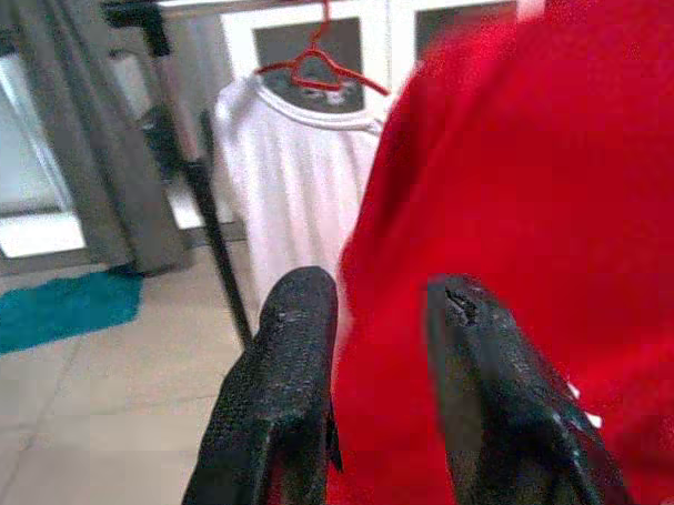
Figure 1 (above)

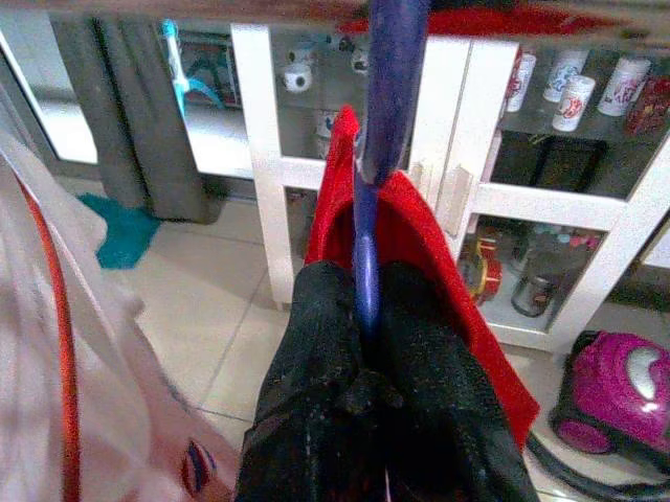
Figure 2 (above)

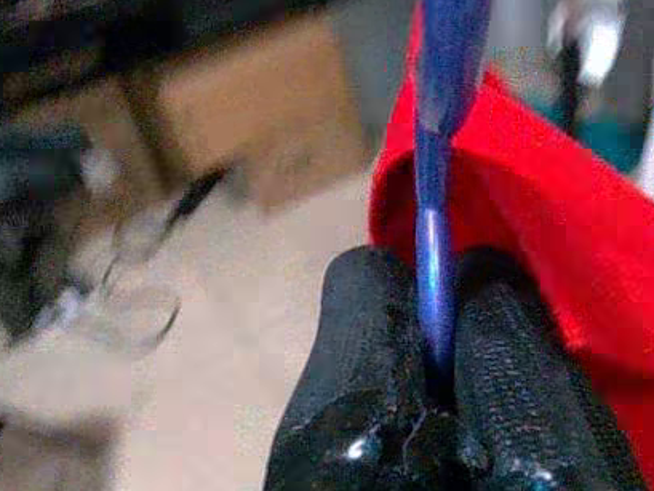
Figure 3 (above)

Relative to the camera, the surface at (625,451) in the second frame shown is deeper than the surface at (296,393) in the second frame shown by 0.78 meters.
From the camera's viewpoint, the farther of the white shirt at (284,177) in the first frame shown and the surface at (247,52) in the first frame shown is the surface at (247,52) in the first frame shown.
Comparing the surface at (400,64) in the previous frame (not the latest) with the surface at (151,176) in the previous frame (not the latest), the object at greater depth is the surface at (151,176) in the previous frame (not the latest).
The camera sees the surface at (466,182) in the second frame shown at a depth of 0.72 meters.
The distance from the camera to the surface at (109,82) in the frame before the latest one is 1.01 meters.
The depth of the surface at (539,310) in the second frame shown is 0.94 meters.
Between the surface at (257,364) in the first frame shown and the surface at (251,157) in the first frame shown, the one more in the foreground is the surface at (257,364) in the first frame shown.
